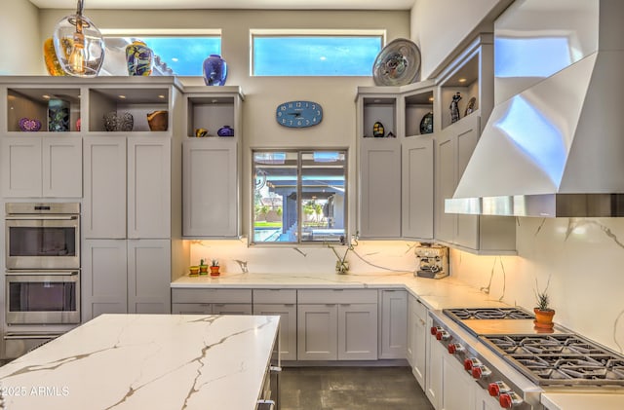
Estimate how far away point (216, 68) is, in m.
3.818
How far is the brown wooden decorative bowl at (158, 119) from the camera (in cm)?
356.6
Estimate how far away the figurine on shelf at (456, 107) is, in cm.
315.8
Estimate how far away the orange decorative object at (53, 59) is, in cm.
346.5
